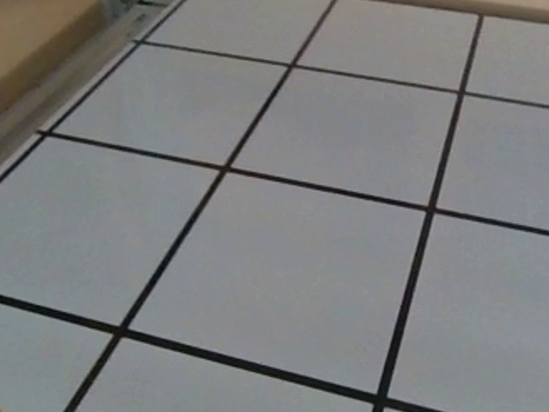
From the viewpoint of this photo, the spot at pixel <216, 7> is 448mm away.
Between the spot at pixel <504, 12> and the spot at pixel <339, 169>, the lens is nearest to the spot at pixel <339, 169>.
The camera sees the spot at pixel <44, 392> at a depth of 234mm.
The estimated depth of the spot at pixel <62, 319> from the camera is 257mm.
The photo places the spot at pixel <458, 17> at a depth of 426mm.
Between the spot at pixel <186, 229> and the spot at pixel <44, 392>, the distance is 89mm.
From the spot at pixel <504, 12> to the spot at pixel <216, 7> it is 195mm.
The camera's distance to the spot at pixel <186, 229> comes out to 292mm.
